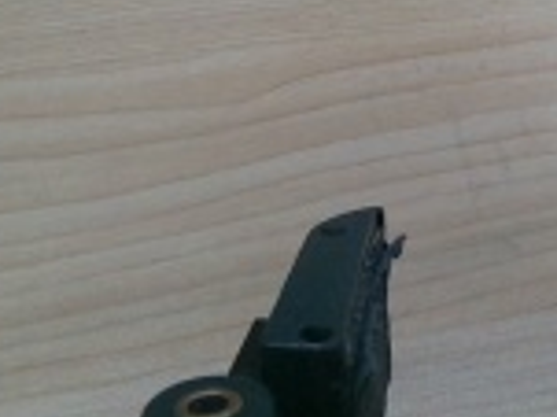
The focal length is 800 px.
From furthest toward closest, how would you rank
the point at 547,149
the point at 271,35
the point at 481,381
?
the point at 271,35 > the point at 547,149 > the point at 481,381

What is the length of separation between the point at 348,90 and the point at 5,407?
102mm

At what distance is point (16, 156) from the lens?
198mm

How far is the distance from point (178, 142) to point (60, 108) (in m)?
0.031

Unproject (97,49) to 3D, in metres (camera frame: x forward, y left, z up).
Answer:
(0.216, 0.044, 0.040)

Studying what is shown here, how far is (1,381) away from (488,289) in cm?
9.7

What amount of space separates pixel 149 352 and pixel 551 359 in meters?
0.080

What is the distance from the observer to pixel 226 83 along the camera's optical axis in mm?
204

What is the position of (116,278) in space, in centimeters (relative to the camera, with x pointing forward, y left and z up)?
(17.6, 3.3, -1.5)

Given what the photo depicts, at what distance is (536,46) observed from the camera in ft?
0.658

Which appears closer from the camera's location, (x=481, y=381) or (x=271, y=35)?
(x=481, y=381)

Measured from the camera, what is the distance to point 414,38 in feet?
0.676

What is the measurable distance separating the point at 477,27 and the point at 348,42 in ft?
0.112

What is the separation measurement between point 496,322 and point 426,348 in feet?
0.051

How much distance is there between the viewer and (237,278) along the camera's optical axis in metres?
0.172

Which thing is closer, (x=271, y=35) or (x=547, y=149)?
(x=547, y=149)

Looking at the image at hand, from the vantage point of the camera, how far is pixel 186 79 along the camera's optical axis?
20.6 centimetres

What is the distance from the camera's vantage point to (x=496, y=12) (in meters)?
0.209

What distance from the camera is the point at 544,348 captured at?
6.03 inches

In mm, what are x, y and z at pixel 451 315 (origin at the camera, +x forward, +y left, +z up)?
(160, -36, -22)

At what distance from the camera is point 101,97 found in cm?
20.6

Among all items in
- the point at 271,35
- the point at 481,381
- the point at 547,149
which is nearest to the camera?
the point at 481,381
